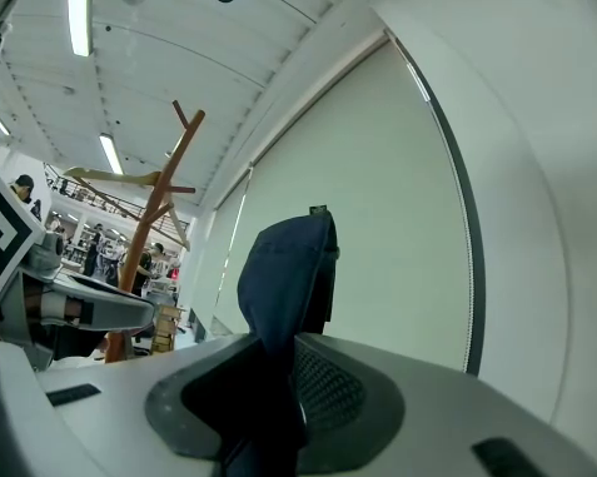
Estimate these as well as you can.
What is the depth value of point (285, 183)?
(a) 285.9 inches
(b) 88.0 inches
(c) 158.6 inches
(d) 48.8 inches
(d)
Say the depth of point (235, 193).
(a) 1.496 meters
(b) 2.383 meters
(b)
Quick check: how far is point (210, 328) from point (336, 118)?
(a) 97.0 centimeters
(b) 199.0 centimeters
(b)
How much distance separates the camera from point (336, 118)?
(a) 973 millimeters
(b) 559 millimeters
(a)
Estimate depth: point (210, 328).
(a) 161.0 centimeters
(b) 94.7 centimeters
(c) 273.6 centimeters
(a)
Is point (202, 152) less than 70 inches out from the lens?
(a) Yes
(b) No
(b)
